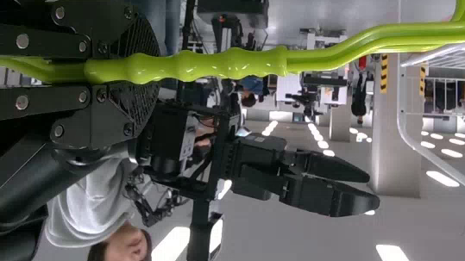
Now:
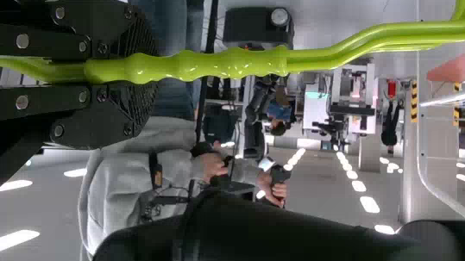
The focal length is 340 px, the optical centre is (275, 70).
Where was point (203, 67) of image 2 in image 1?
moved
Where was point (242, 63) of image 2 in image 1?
moved
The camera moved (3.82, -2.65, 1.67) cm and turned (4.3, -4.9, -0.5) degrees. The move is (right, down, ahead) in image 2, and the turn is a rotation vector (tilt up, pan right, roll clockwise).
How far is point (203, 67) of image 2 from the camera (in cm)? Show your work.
Match in image 1: it moved, so can't triangulate
Depth by eye ≈ 16.5 cm
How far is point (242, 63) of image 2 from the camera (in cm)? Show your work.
Match in image 1: it moved, so can't triangulate
Depth by eye ≈ 16.6 cm
